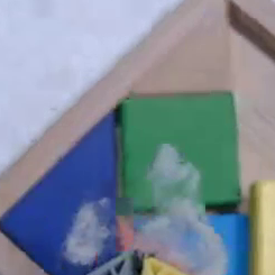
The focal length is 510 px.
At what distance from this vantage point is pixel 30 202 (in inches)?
5.70

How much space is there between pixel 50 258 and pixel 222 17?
8.8cm

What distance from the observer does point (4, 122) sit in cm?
15.2

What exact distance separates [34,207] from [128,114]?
3.8 centimetres

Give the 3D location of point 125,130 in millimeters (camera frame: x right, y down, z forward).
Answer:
(-4, -2, 149)

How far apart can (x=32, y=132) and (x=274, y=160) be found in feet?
0.238

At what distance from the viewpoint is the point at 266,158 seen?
0.151 meters

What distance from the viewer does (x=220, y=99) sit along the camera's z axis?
0.152 meters

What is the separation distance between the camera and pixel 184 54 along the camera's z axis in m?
0.154

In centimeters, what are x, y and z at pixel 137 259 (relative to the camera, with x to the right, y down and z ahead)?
(0.0, 3.1, 12.9)

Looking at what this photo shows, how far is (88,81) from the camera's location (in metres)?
0.156

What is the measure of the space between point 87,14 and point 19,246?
72mm

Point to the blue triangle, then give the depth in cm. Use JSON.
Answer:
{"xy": [62, 208], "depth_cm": 14.5}

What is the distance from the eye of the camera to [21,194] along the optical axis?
145 mm

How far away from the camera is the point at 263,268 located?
0.456 ft
